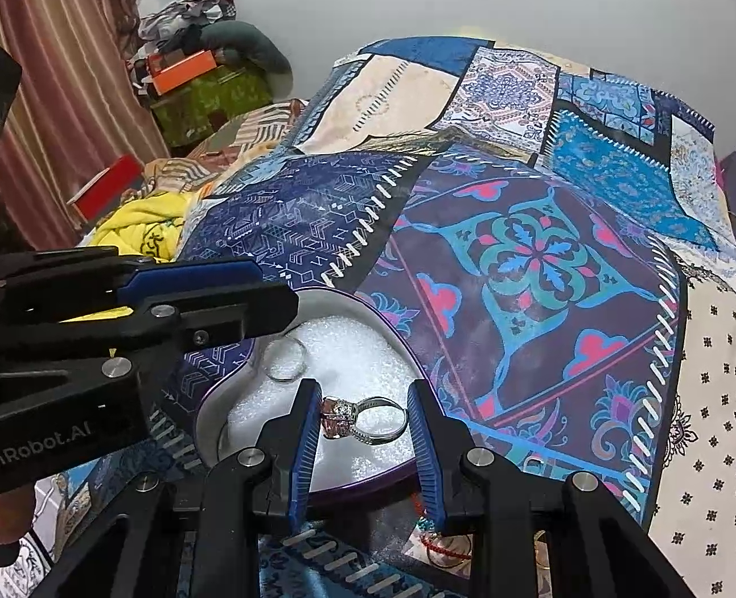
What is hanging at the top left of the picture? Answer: It is a striped curtain.
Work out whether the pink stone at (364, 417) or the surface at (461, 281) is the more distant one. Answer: the surface at (461, 281)
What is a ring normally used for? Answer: It is worn on a finger as jewelry.
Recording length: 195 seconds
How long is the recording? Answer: 195 seconds
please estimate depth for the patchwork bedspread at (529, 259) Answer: approx. 0.19 m
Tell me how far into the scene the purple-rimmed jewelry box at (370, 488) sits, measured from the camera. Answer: approx. 0.11 m
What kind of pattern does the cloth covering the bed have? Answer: A patchwork of floral and geometric designs
